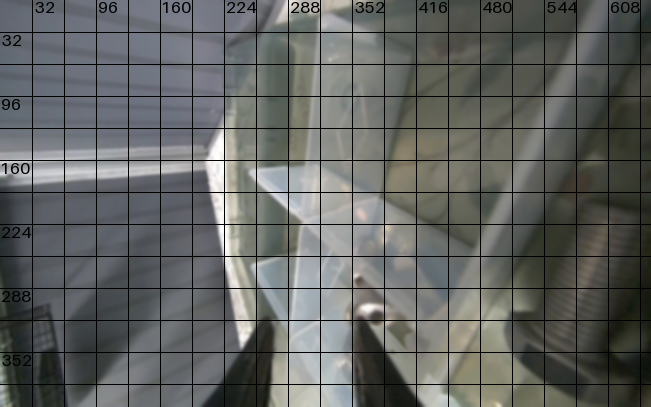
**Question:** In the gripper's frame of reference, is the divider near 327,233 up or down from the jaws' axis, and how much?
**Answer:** Up 3.4 cm

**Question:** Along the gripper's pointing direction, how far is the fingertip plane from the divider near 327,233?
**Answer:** 1.6 cm

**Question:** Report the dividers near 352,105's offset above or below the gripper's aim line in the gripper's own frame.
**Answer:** Up 7.7 cm

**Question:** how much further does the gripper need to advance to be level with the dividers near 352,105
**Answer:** 3.9 cm

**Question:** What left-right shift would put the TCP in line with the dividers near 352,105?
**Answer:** Right 1.7 cm

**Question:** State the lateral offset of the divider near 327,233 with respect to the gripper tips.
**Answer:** Right 0.7 cm

